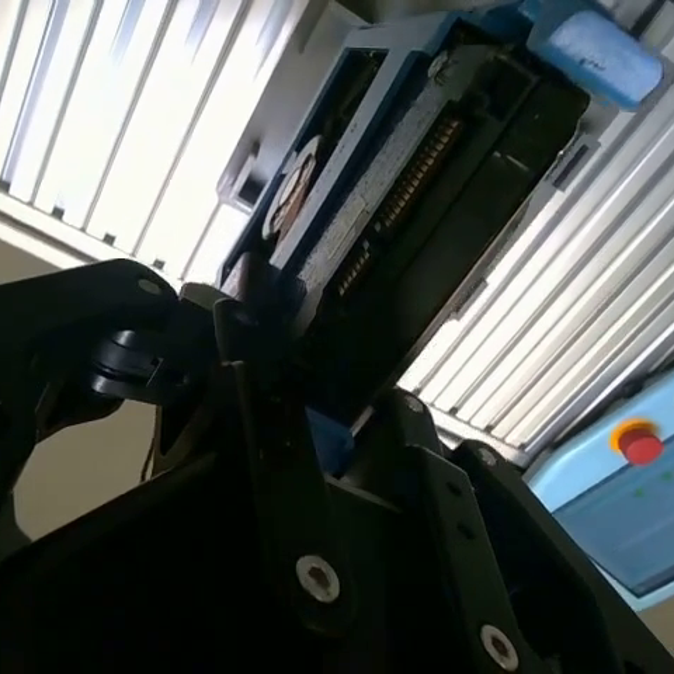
For my lab report, what is the width of the red button?
=> Approx. 3.0 cm
